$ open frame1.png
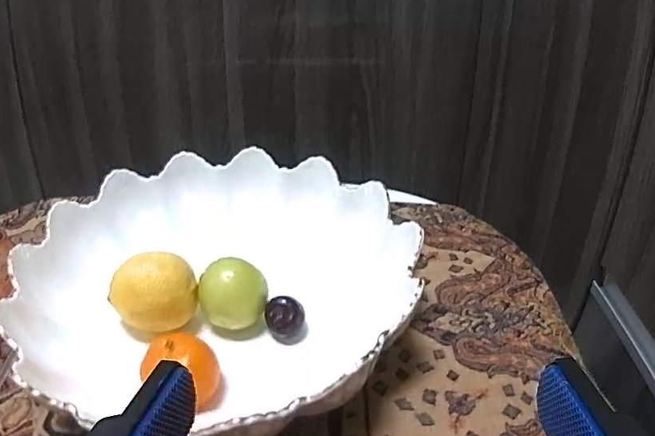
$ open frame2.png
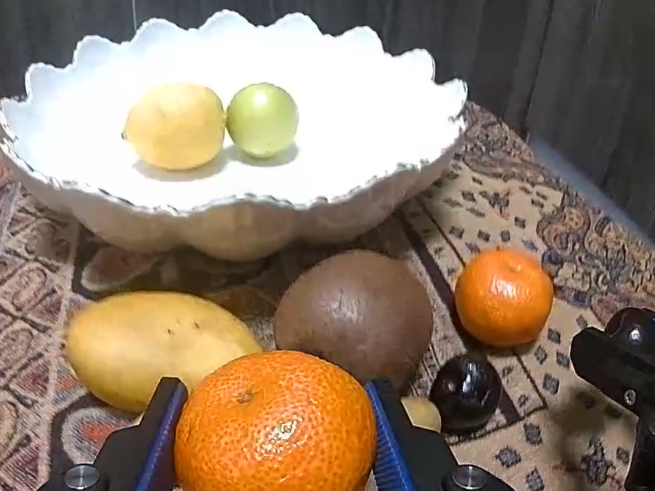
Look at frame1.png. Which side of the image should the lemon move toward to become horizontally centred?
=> Right.
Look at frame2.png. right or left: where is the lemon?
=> Left.
